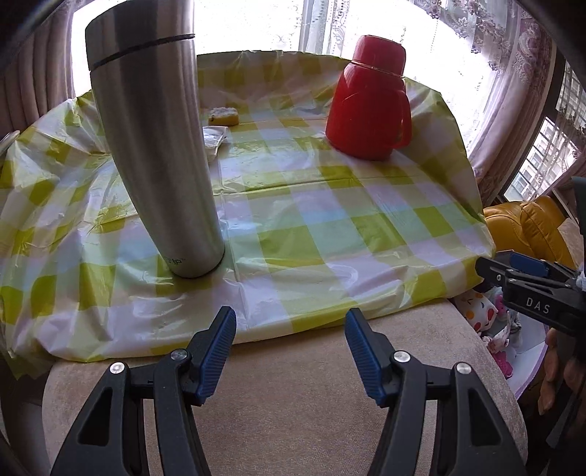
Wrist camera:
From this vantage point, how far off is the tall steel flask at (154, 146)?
96 millimeters
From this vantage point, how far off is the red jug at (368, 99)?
276 millimeters
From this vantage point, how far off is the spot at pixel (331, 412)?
119 millimeters
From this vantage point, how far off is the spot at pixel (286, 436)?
109 millimeters
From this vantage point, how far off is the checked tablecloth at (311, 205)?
272 millimeters
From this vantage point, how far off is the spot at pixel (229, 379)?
136 millimeters
